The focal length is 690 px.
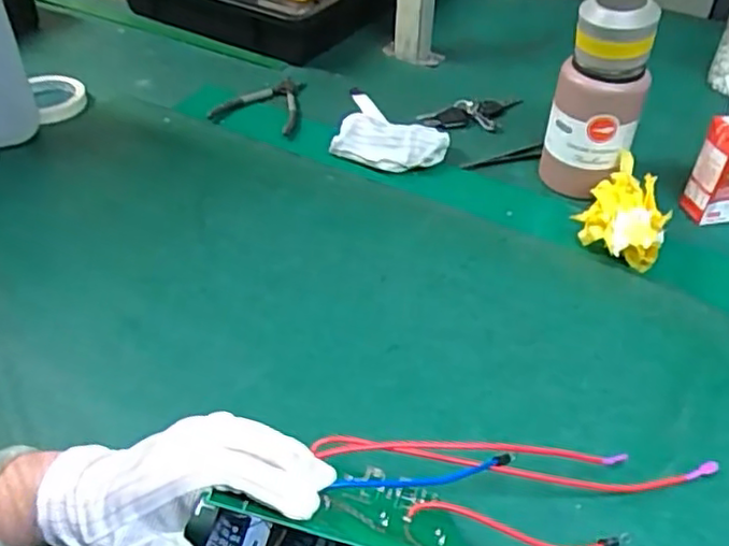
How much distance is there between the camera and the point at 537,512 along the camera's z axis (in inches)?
18.62

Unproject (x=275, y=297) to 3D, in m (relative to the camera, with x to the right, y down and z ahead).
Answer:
(-0.080, 0.022, 0.621)

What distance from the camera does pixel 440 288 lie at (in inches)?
24.99

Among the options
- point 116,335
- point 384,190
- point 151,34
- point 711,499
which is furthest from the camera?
point 151,34

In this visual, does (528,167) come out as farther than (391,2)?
No

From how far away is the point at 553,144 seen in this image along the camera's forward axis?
718 mm

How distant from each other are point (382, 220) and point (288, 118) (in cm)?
20.6

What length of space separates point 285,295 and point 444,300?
145mm

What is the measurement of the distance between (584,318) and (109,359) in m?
0.400

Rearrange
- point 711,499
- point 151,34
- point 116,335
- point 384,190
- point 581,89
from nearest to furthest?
point 711,499
point 116,335
point 581,89
point 384,190
point 151,34

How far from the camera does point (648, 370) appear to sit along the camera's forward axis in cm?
56.7

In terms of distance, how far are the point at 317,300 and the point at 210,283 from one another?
98 millimetres

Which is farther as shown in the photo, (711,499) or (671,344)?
(671,344)

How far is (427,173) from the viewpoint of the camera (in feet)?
2.511

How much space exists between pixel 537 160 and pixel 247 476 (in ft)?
1.811

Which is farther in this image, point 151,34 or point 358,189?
point 151,34

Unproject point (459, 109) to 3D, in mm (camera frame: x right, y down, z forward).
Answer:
(117, -202, 845)

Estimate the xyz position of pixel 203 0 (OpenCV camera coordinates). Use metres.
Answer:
(-0.217, -0.368, 0.927)

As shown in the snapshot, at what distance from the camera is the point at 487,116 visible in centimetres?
84.5

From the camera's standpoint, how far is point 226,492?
0.354 metres

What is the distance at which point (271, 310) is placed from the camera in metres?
0.609

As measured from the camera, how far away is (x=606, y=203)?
0.659 m

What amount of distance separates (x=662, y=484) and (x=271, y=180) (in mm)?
471
